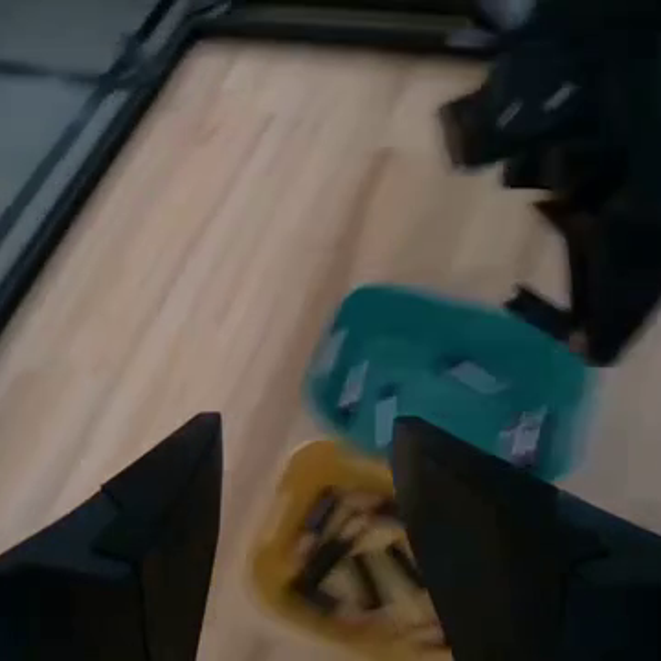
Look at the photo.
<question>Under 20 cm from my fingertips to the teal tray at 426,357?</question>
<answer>No.</answer>
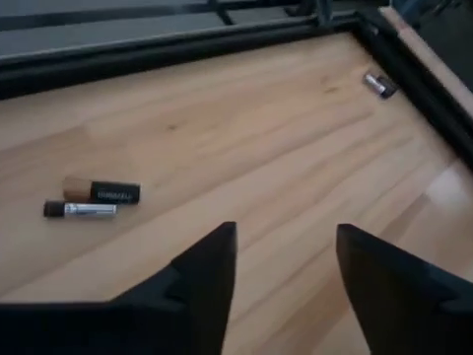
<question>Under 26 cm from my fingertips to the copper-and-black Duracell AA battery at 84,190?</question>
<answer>Yes.</answer>
